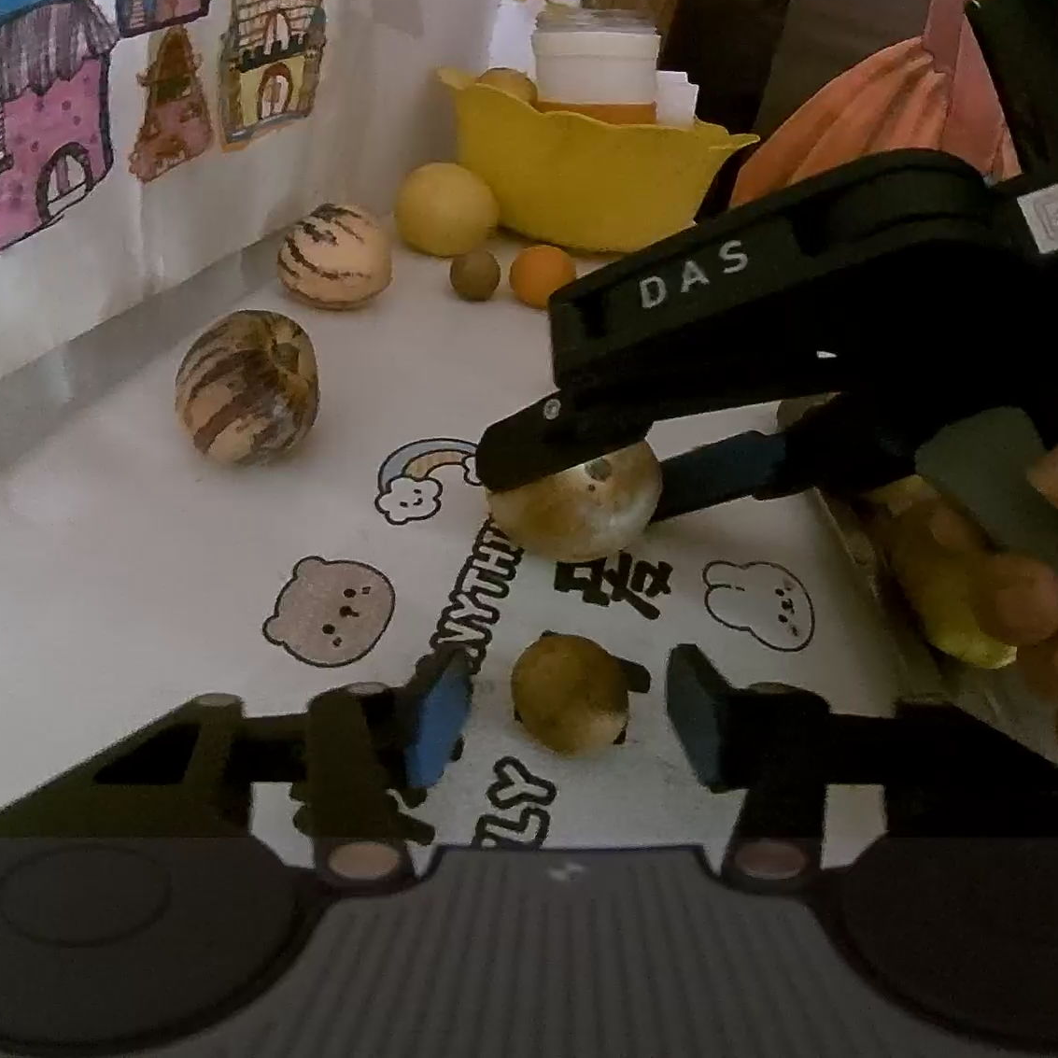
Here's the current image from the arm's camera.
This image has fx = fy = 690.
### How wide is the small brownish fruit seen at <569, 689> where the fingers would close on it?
Something like 0.026 metres.

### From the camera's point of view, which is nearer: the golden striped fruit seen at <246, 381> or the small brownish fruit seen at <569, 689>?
Closer: the small brownish fruit

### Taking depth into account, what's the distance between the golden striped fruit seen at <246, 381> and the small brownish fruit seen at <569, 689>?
Approximately 0.127 metres.

